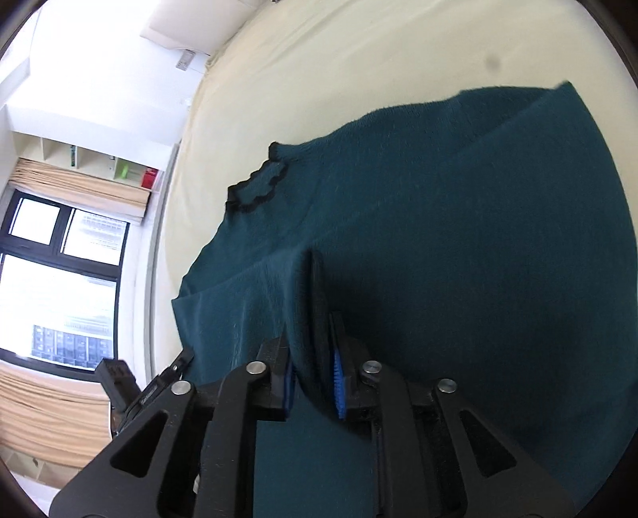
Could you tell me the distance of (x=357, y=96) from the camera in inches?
7.94

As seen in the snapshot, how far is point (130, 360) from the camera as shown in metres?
1.63

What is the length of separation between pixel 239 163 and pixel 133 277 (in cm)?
228.1

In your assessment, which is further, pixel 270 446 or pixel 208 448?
pixel 270 446

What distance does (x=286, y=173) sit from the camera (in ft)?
0.75

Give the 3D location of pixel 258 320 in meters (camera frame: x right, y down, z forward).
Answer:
(-0.053, 0.055, 0.221)

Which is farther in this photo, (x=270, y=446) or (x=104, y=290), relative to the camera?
(x=104, y=290)

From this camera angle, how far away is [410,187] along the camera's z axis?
13.9cm

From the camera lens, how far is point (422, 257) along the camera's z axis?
128 mm

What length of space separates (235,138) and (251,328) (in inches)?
14.09

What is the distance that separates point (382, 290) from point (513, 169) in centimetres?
10.4

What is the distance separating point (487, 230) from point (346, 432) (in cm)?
15.2

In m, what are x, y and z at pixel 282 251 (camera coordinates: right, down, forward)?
(-0.029, -0.008, 0.214)

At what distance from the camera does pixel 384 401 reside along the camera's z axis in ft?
0.20

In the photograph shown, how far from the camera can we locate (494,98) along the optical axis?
0.329ft

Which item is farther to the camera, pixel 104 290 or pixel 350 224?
pixel 104 290

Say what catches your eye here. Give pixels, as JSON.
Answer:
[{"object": "window", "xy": [60, 279]}]

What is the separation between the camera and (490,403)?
3.44 inches
